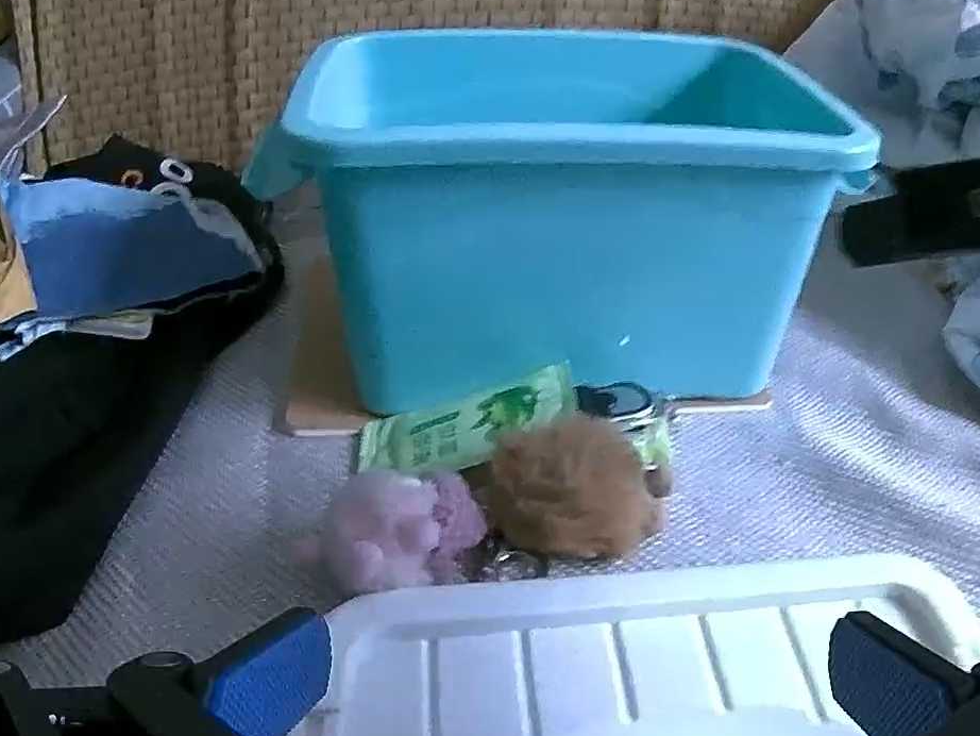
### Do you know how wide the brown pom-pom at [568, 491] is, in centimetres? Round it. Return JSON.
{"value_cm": 6}

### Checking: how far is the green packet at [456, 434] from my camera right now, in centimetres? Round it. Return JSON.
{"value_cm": 35}

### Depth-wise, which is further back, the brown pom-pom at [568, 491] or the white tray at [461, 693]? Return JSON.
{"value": "brown pom-pom"}

